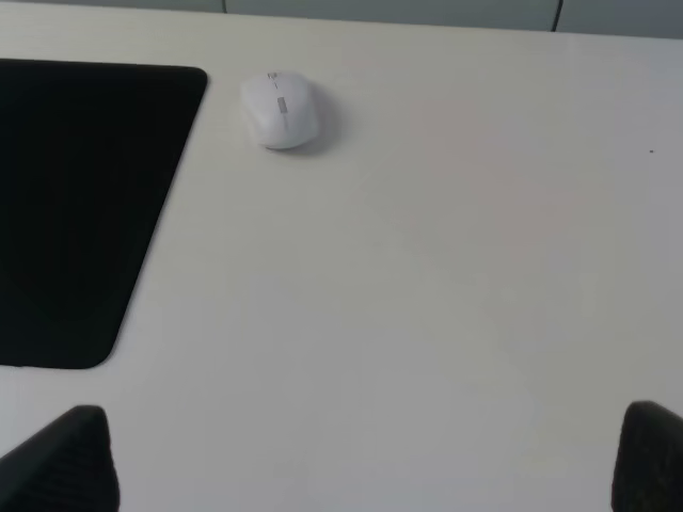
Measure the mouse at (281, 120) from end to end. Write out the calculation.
Real size ≈ 6.7 cm
Edge pixels: (271, 73), (287, 148)
Size in pixels = √((287 - 271)² + (148 - 73)²) = 77 px
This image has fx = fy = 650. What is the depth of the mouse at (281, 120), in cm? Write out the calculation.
Distance = focal length × real size / size in pixels = 650 × 6.7 / 77 = 56.6 cm
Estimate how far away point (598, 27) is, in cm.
68.7
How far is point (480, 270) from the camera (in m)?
0.47
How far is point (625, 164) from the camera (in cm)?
52.8
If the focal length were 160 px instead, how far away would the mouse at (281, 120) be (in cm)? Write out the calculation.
Distance = focal length × real size / size in pixels = 160 × 6.7 / 77 = 13.9 cm
